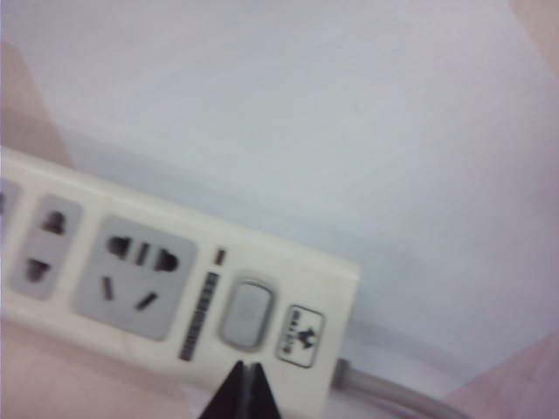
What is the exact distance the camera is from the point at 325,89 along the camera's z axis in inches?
7.09

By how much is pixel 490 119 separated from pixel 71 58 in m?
0.191

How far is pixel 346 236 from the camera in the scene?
17.1 cm

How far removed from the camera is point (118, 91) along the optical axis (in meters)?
0.179

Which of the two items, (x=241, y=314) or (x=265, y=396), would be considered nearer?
(x=265, y=396)

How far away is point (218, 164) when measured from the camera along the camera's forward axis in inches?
6.87

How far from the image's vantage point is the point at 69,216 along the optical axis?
0.135m

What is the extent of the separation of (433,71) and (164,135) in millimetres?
125

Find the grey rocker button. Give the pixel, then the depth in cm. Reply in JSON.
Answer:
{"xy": [243, 315], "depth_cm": 13.1}

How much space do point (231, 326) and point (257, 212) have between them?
5.6 cm

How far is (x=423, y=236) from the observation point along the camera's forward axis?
17.1 cm

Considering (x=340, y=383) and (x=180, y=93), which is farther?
(x=180, y=93)

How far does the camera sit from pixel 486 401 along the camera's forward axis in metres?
0.162

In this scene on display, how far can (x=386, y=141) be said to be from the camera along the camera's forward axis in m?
0.177

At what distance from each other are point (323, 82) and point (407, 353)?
12.3 cm

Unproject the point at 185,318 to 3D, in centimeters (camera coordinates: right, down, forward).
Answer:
(-3.3, 3.5, 13.1)

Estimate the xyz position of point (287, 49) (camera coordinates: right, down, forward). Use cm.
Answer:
(0.0, -7.4, 18.3)

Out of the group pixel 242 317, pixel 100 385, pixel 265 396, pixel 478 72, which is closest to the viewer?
pixel 265 396
